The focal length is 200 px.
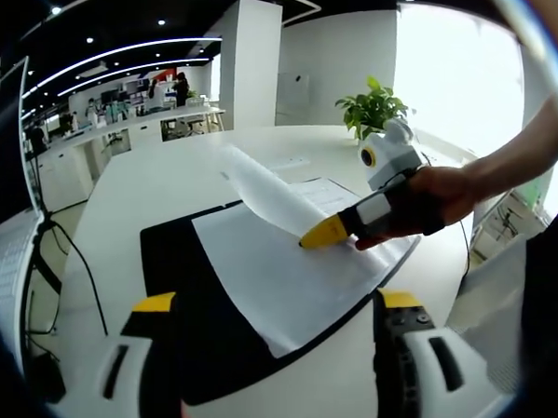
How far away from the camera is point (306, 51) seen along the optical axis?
8.358ft

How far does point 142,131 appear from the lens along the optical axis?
166.0 centimetres

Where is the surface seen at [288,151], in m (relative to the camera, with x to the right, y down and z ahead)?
(0.037, -0.225, 0.742)

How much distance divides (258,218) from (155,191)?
301 millimetres

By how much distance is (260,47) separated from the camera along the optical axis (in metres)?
2.103

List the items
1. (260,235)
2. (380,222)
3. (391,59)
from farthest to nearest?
(391,59) → (260,235) → (380,222)

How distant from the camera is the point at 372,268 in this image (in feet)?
0.880

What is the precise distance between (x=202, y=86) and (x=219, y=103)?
4237mm

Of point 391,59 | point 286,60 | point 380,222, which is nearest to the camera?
point 380,222

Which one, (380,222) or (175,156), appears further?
(175,156)

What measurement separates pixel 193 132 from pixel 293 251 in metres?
4.266

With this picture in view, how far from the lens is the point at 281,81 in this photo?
3100 millimetres

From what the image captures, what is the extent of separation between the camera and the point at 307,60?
8.578 feet

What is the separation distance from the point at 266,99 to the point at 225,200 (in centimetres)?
281.8

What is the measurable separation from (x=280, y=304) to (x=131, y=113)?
3.358 meters

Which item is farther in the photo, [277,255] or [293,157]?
[293,157]

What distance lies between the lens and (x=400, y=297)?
87mm

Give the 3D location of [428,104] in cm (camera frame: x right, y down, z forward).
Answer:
(179.0, -122.6, 157.0)

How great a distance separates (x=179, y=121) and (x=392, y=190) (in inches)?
175.32

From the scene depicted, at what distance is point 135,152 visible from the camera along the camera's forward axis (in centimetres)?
72.4

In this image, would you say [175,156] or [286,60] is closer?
[175,156]

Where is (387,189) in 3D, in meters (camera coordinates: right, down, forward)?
(0.110, -0.019, 0.176)

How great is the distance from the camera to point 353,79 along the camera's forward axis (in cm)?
219.5
